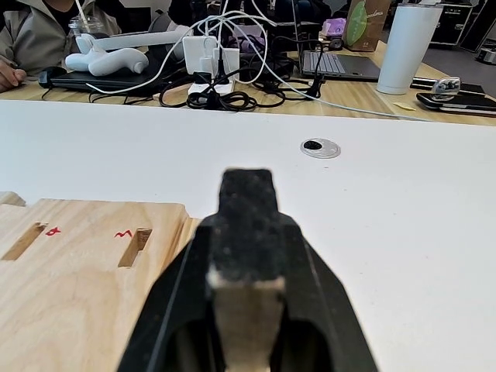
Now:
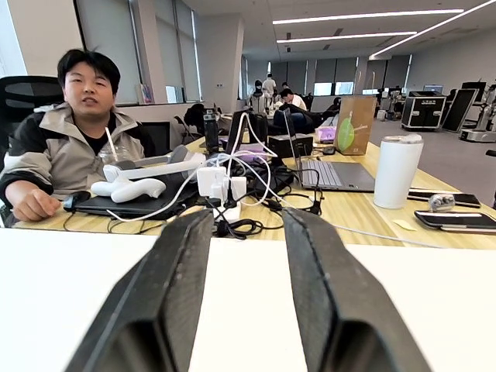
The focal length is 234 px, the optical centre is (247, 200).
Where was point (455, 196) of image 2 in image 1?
[461, 84]
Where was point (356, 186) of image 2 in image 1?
[361, 74]
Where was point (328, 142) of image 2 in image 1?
[335, 37]
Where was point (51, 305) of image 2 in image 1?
[38, 151]
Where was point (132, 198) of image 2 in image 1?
[112, 71]
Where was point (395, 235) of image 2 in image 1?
[392, 113]
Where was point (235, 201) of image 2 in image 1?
[227, 75]
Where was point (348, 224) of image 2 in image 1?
[346, 104]
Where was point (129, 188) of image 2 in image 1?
[108, 59]
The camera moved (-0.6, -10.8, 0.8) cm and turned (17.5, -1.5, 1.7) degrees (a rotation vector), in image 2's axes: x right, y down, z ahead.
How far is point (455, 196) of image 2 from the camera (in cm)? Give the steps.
Same point in image 1: (461, 84)
Lens distortion: small
Without the rotation = (461, 84) rotated by (-17.5, 1.5, -1.7) degrees = (448, 156)
Shift in y = 156 - 196 = -40 px
Pixels from centre = 156 - 200 = -44 px
Depth = (focal length × move down - pixels from centre × move ahead) / shift = (234 × (-10.8) - (-44) × 0.8) / (-40) = (-2527.2 - (-35.2)) / (-40) = -2492 / (-40) = 62.3 cm
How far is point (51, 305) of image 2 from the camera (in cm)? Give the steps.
Same point in image 1: (38, 151)
Lens distortion: small
Without the rotation = (38, 151) rotated by (-17.5, 1.5, -1.7) degrees = (51, 229)
Shift in y = 229 - 305 = -76 px
Pixels from centre = 229 - 200 = 29 px
Depth = (focal length × move down - pixels from centre × move ahead) / shift = (234 × (-10.8) - 29 × 0.8) / (-76) = (-2527.2 - 23.2) / (-76) = -2550.4 / (-76) = 33.6 cm
